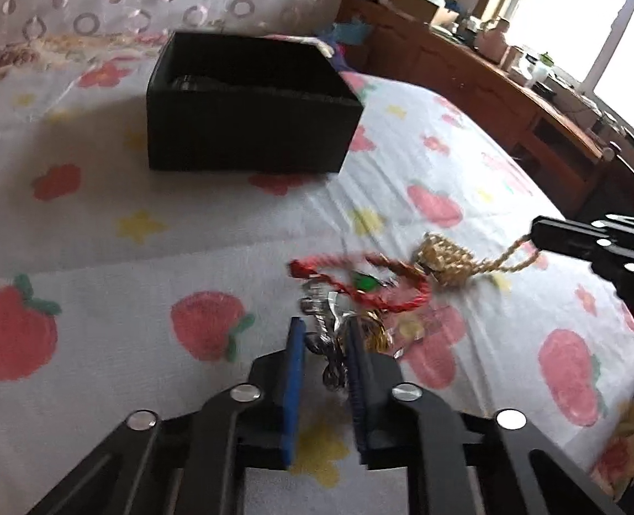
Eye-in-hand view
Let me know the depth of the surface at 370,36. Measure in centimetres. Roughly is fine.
164 centimetres
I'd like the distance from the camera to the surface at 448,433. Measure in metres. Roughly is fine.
0.06 metres
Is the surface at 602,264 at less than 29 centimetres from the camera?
Yes
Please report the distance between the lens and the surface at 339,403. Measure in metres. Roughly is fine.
0.13 metres
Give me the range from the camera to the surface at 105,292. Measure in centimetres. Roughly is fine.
13 centimetres
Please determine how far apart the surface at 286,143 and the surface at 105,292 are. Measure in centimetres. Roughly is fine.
13 centimetres
